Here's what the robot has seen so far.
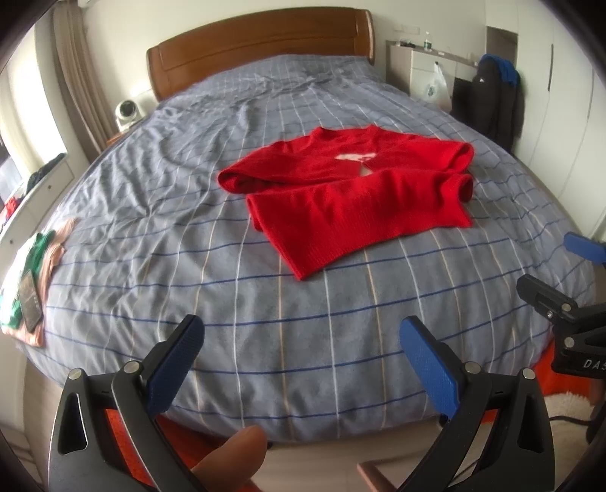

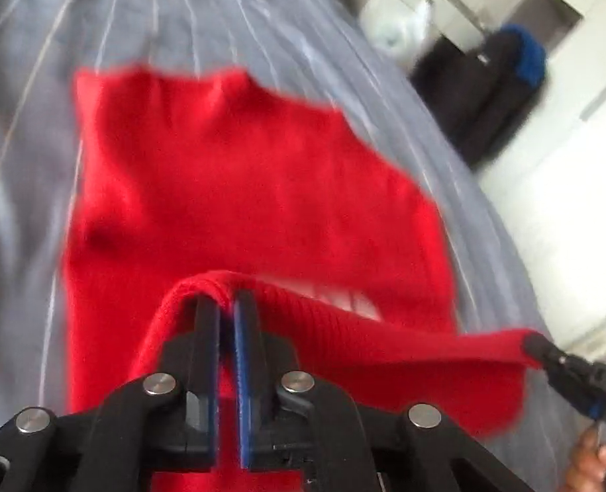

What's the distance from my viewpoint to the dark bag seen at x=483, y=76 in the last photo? 166.0 centimetres
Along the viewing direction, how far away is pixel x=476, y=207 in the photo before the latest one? 31.2 centimetres
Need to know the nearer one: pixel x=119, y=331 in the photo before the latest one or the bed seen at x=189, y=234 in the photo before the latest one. pixel x=119, y=331 in the photo before the latest one
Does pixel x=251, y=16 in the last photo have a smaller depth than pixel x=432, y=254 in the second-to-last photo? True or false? false
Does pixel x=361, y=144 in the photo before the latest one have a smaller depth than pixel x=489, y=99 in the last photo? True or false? true
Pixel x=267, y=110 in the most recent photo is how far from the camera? 36.5 centimetres
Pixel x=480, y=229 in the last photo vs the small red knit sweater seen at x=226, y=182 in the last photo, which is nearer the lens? the small red knit sweater seen at x=226, y=182 in the last photo
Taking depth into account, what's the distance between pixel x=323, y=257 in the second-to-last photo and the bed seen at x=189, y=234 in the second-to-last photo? 19.9 centimetres
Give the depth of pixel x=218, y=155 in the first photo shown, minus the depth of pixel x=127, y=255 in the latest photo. 28.0 centimetres
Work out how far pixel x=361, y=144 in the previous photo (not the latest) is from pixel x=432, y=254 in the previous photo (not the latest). 29.1 centimetres
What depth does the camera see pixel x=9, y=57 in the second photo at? 20.9 centimetres
